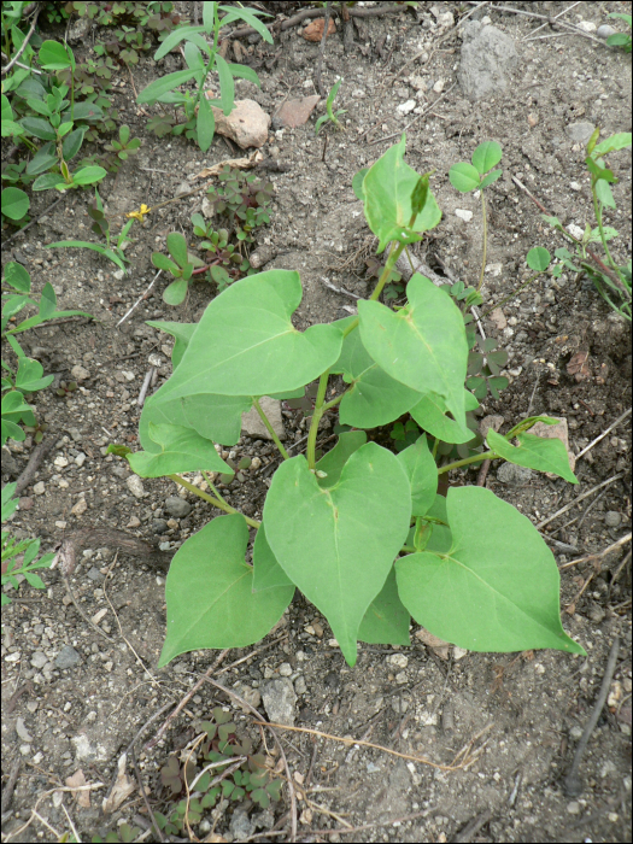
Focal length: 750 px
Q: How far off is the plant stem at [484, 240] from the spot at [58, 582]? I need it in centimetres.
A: 28.6 cm
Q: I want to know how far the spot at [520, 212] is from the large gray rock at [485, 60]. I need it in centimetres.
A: 10.5 cm
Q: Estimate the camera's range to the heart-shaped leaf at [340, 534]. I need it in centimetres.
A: 28.7 cm
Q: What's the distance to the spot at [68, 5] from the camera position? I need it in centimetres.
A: 43.4 cm
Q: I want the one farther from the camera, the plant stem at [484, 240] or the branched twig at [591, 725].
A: the plant stem
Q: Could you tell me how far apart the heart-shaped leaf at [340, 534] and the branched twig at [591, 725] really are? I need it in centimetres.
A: 14.6 cm
